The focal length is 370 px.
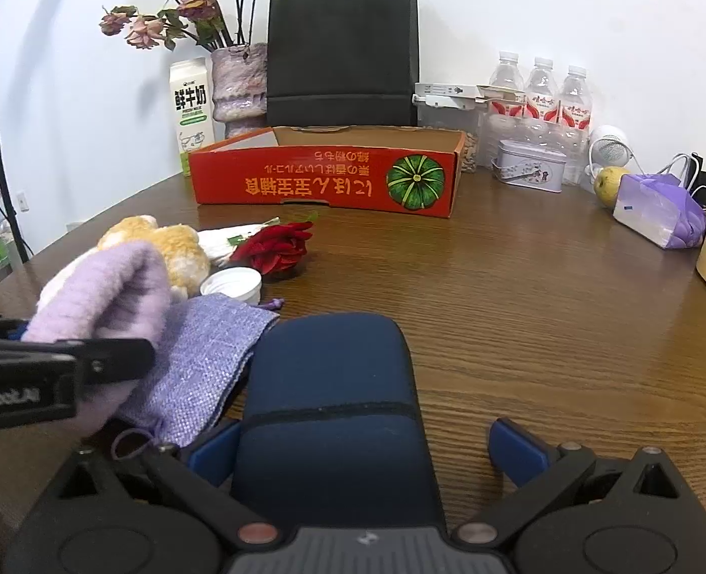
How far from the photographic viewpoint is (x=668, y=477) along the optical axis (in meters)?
0.05

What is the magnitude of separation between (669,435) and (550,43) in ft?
2.17

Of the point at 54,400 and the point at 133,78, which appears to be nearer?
the point at 54,400

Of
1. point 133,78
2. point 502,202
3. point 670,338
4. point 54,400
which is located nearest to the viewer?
point 54,400

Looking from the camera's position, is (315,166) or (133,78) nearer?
(315,166)

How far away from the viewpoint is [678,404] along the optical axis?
0.487 feet

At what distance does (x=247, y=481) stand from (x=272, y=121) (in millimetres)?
638

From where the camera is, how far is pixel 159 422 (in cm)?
14.5

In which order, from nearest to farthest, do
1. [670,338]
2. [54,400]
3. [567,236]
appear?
1. [54,400]
2. [670,338]
3. [567,236]

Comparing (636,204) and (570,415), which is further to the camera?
(636,204)

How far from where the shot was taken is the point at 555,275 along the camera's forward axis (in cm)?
27.5

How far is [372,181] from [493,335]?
22.8 centimetres

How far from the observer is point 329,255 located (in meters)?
0.31

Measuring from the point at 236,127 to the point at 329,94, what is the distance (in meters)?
0.19

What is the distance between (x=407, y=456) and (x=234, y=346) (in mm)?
107

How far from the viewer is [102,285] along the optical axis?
140 mm

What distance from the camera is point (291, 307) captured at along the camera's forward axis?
241mm

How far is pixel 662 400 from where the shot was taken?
15.3 centimetres

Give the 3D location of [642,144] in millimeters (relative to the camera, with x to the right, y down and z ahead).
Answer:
(538, -296, 514)

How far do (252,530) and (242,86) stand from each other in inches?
27.36

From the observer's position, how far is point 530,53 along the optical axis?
519 millimetres

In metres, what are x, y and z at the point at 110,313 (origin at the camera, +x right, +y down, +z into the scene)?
(-0.118, 0.009, 0.154)

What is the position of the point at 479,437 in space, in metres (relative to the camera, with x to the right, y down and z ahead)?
(0.056, 0.066, 0.149)
